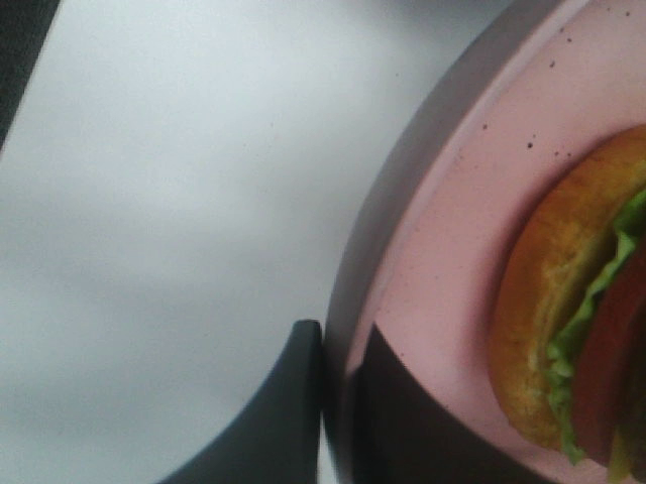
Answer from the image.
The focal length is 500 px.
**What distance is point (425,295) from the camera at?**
12.6 cm.

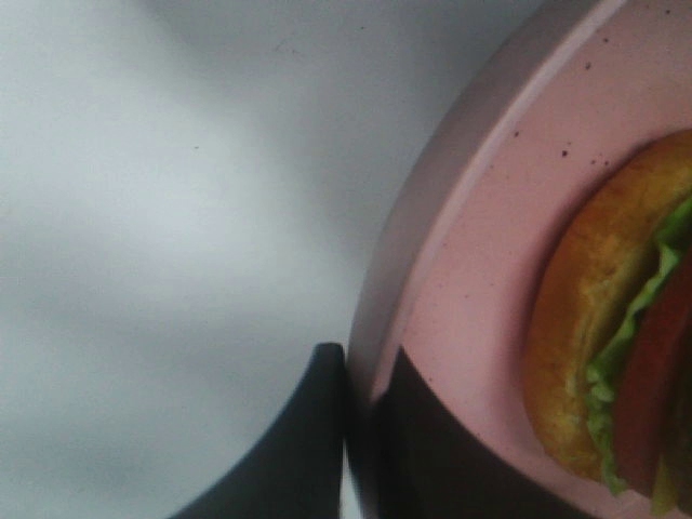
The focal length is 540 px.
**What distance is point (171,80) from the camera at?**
18.9 cm.

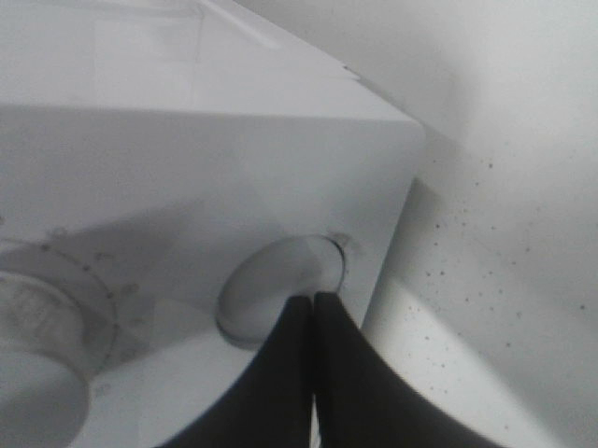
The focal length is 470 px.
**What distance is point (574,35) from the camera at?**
9.3 cm.

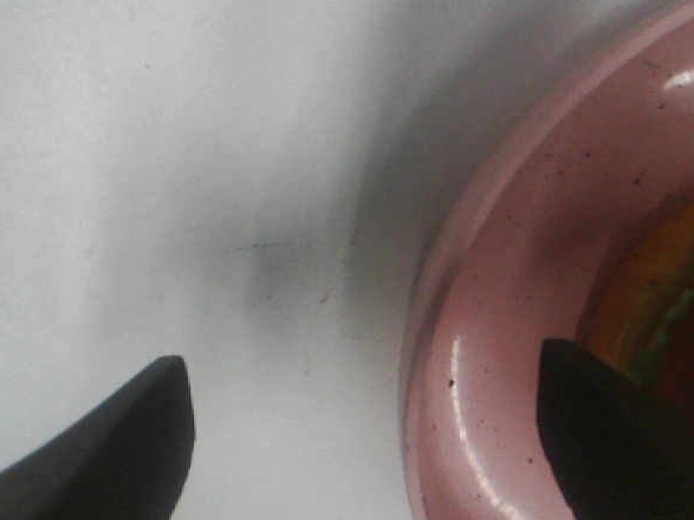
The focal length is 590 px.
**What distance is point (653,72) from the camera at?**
13.4 cm.

